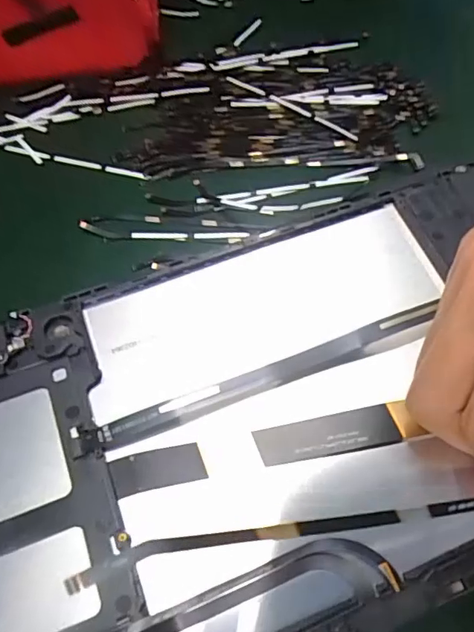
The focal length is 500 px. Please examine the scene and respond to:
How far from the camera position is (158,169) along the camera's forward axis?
1.114ft

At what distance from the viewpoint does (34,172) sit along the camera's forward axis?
358 millimetres

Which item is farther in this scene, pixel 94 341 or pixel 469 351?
pixel 94 341

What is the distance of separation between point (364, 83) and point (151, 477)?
1.001 ft

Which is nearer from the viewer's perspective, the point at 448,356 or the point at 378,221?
the point at 448,356

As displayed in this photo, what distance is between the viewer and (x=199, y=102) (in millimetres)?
366

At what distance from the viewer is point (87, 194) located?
0.338 m

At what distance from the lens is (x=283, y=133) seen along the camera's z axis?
34.2 centimetres

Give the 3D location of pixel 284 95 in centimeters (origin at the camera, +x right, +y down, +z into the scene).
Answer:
(3.5, -14.2, 35.7)

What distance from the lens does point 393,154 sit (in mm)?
314

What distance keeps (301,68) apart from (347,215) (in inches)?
8.15

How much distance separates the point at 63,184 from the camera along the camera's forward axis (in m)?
0.347

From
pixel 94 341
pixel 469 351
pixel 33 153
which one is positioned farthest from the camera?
pixel 33 153

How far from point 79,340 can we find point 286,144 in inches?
8.19

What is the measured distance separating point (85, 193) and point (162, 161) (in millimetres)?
51

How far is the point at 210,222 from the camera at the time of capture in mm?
311

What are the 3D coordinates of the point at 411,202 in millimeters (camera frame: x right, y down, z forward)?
(72, -45, 206)

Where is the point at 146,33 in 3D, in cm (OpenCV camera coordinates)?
(-5.4, -18.0, 37.3)

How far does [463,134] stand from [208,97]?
6.63 inches

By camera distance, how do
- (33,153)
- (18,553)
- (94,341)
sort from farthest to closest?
(33,153)
(94,341)
(18,553)

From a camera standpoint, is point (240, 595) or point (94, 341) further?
point (94, 341)

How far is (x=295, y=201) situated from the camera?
1.035ft

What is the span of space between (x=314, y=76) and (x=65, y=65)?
0.171 metres
